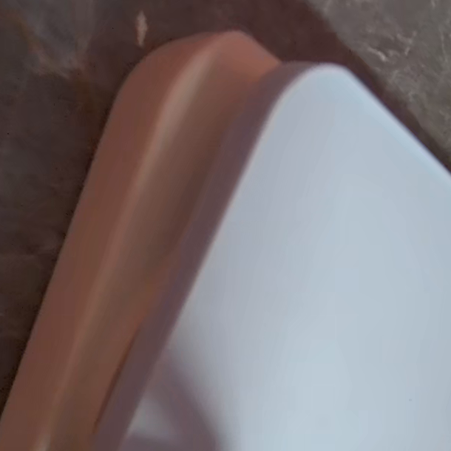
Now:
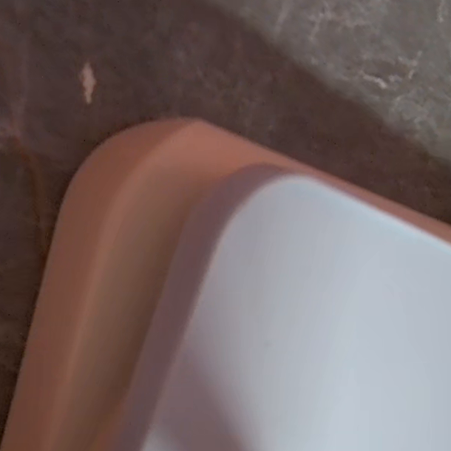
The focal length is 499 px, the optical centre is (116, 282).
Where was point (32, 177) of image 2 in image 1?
[90, 108]
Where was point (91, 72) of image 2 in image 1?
[144, 19]
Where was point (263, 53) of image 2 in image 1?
[285, 18]
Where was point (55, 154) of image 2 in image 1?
[110, 89]
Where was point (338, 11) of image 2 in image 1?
out of view
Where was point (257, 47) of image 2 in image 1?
[281, 12]
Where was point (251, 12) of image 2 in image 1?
out of view
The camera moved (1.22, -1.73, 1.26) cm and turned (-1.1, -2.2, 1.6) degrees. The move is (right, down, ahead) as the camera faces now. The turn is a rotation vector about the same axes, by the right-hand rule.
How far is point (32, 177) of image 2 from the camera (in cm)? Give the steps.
In image 1: (90, 108)
Lens distortion: small, but non-square pixels can throw off triangulation
Depth by eye ≈ 8.6 cm
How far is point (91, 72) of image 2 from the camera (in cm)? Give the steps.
In image 1: (144, 19)
Lens distortion: small, but non-square pixels can throw off triangulation
Depth by eye ≈ 8.5 cm
